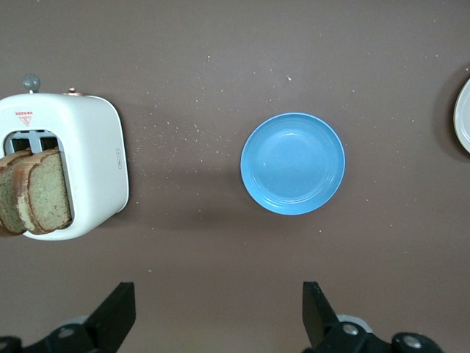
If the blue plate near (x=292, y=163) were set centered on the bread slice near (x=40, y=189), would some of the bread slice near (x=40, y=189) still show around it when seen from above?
no
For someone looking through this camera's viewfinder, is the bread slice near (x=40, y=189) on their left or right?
left
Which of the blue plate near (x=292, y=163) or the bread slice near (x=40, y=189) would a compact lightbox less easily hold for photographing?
the blue plate
